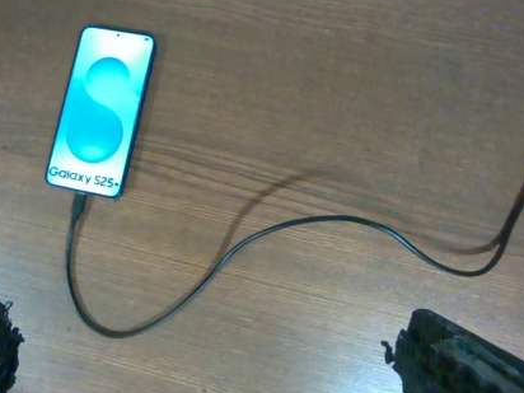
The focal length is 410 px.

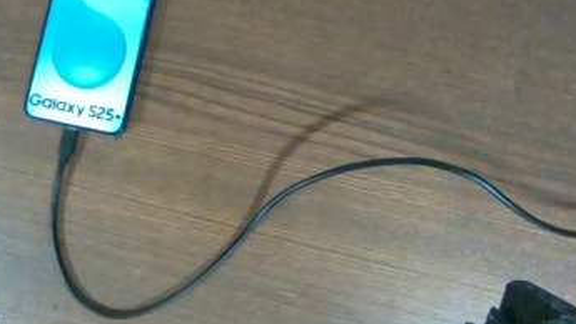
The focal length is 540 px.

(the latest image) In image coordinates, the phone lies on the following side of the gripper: left.
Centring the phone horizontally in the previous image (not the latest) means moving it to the right.
